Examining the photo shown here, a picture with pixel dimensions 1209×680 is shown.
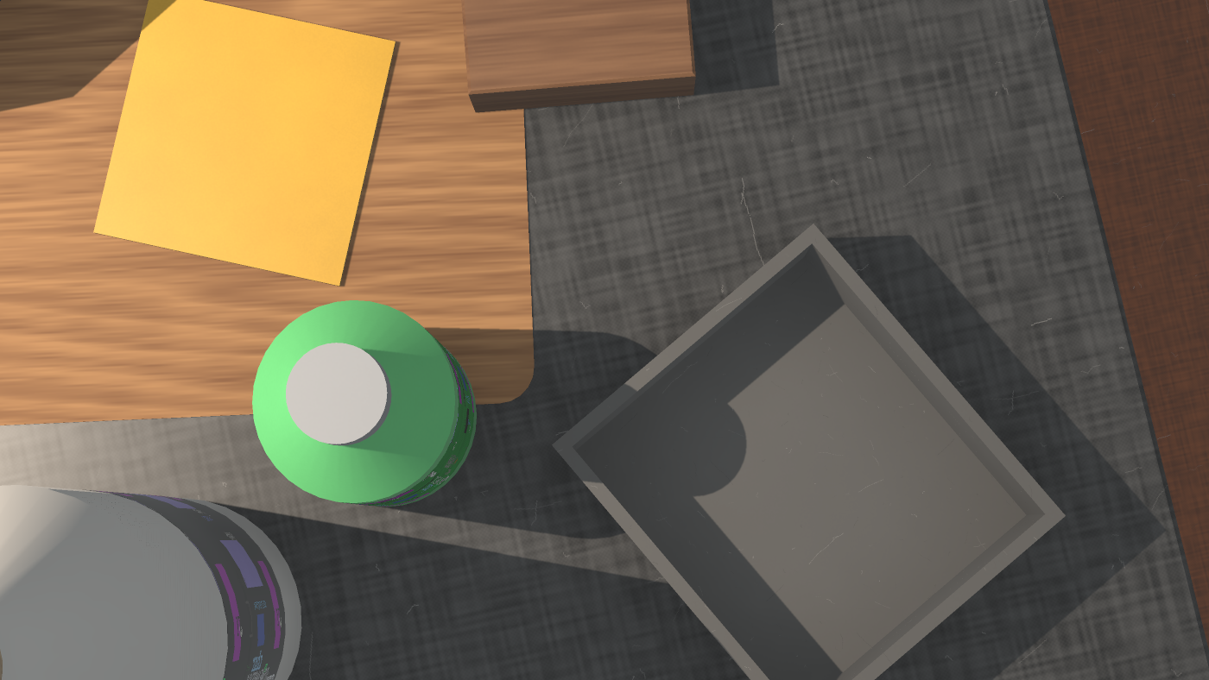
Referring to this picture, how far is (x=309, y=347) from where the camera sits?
756 millimetres

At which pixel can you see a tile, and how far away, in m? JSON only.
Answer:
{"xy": [245, 138], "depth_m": 0.879}

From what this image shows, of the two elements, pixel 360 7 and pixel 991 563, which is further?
pixel 360 7

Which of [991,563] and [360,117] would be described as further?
[360,117]

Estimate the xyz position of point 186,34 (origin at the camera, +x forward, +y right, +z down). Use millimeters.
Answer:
(882, -149, -109)

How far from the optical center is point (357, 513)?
2.859 feet

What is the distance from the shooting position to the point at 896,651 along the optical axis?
822mm

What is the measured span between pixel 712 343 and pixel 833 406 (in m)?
0.05

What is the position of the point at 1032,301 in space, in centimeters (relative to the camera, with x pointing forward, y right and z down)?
(87.4, 15.1, -1.4)

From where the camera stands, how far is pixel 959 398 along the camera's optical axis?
828 mm

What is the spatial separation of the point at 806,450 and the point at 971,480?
5.9cm

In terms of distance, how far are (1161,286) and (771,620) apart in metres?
0.85

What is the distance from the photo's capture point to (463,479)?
872mm

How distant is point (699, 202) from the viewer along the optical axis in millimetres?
878

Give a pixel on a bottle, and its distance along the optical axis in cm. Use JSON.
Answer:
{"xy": [363, 406], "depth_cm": 72.9}

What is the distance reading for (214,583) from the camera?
2.338ft

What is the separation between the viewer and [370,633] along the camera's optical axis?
2.848ft
